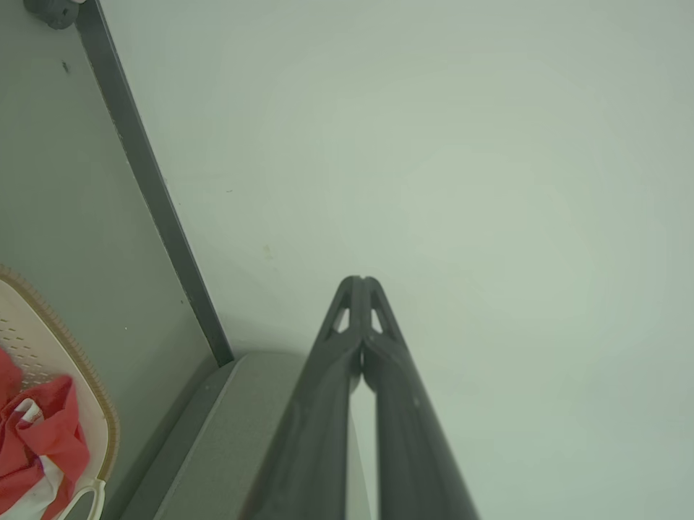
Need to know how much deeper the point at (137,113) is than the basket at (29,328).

24.4 cm

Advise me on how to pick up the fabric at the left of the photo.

Pinch a raised fold and lift gently.

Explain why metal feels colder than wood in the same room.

Metal conducts heat away from your skin faster than wood does, so it feels colder even at the same temperature.

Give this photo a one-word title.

Laundry

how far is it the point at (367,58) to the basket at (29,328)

52.9 cm

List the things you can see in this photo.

A cream basket holding red and white fabric, a grey surface with a dark strip along its edge, a pale blank surface, a grey block-like shape and the dark gripper fingers.

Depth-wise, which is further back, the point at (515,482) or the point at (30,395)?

The point at (515,482)

